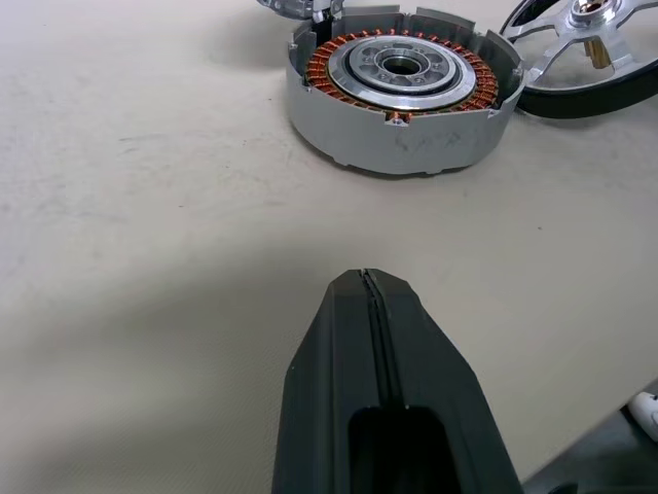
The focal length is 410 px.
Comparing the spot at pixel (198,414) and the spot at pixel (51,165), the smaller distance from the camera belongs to the spot at pixel (198,414).
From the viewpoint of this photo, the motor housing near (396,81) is 0.157 m away.
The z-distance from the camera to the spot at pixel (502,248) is 0.136 m.
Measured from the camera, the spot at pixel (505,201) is 0.150 m away.
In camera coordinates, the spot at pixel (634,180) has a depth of 0.160 m.
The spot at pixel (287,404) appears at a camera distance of 0.066 m.
